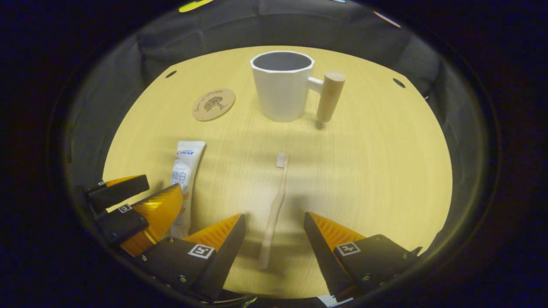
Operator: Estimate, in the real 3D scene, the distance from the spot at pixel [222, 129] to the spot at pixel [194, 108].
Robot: 103 millimeters
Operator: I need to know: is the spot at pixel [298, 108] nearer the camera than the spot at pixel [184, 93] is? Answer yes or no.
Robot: yes
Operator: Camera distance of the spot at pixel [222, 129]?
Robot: 217 millimeters
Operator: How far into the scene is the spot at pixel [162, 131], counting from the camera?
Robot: 232 millimeters
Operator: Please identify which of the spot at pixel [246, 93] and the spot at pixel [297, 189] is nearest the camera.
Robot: the spot at pixel [297, 189]
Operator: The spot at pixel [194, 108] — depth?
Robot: 244 millimeters
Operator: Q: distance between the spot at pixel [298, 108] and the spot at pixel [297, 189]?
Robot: 124 millimeters
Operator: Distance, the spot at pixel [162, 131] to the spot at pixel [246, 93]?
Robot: 197 millimeters
